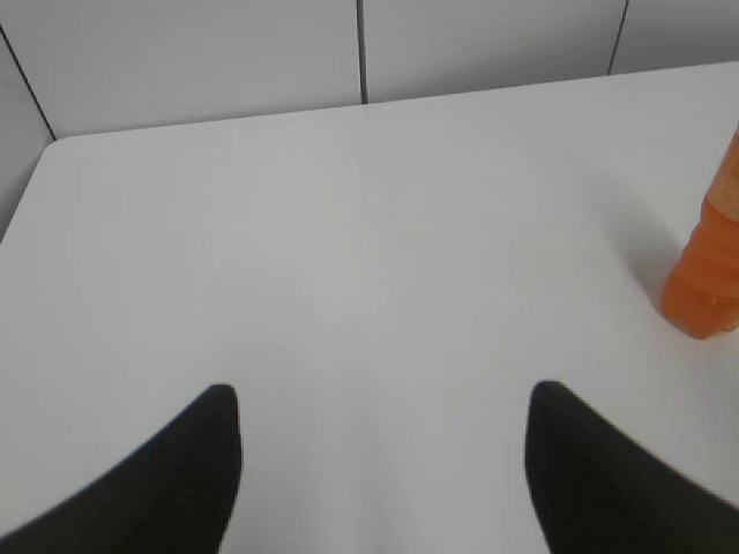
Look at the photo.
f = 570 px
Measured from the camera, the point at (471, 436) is 0.392 metres away.
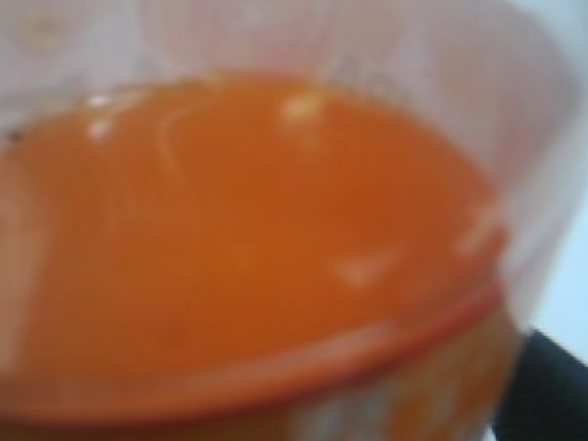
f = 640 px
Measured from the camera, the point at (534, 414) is 0.104 metres away.
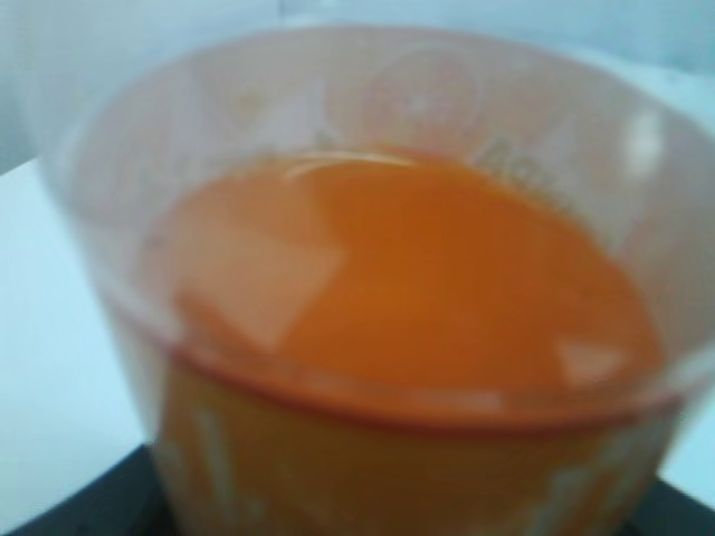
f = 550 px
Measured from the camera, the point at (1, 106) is 0.352 metres away.
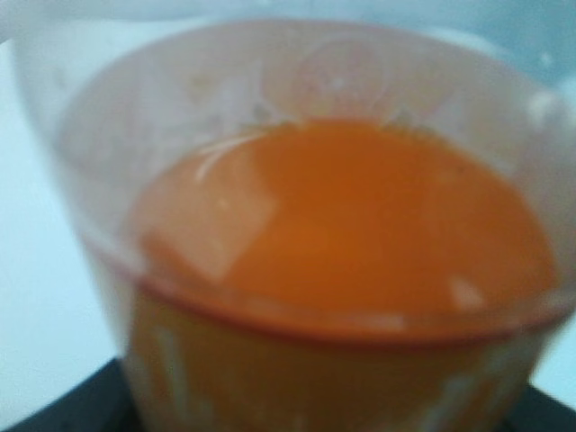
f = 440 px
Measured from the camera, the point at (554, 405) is 0.070 metres away.
